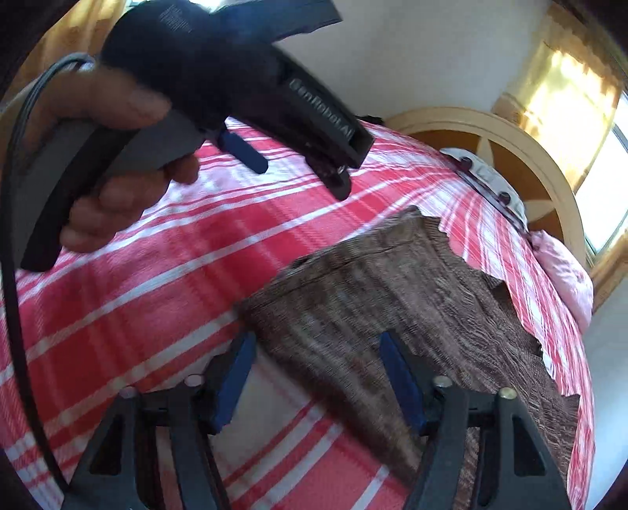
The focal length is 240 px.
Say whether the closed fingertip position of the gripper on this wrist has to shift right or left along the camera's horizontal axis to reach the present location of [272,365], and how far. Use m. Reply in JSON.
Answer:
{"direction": "left", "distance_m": 0.023}

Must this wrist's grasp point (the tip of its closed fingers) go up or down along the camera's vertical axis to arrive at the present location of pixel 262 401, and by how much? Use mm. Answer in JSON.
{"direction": "down", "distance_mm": 25}

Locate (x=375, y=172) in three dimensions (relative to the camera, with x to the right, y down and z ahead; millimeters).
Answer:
(101, -168, 389)

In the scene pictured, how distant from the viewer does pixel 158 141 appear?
0.269 feet

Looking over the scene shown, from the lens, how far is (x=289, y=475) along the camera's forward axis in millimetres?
76

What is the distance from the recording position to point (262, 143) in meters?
0.300

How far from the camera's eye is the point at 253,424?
0.289 ft

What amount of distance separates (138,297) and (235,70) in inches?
4.67

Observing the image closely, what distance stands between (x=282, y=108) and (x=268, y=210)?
12.5 cm

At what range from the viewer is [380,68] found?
134.8 cm

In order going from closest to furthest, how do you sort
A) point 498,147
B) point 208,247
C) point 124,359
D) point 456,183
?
point 124,359 < point 208,247 < point 456,183 < point 498,147

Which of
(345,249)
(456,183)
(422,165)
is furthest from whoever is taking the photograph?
(456,183)

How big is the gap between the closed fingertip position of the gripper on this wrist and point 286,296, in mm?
31

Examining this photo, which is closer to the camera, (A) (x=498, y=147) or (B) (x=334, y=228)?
(B) (x=334, y=228)

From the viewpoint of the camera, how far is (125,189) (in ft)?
0.262

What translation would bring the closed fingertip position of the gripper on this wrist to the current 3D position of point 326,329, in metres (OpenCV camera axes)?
(0.004, -0.001, 0.010)

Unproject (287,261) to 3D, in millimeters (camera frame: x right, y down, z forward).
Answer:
(-21, -5, 170)

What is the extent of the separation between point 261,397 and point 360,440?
0.056m

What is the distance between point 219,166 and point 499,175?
1348 millimetres

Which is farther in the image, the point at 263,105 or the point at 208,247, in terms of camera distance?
the point at 208,247

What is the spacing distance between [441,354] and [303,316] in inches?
4.35

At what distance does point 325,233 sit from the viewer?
21.2cm

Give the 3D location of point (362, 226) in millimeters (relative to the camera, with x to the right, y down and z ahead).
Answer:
(46, -44, 243)

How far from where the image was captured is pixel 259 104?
0.080 m

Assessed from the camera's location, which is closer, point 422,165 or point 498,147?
point 422,165

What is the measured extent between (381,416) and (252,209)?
0.179 meters

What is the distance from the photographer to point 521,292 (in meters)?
0.360
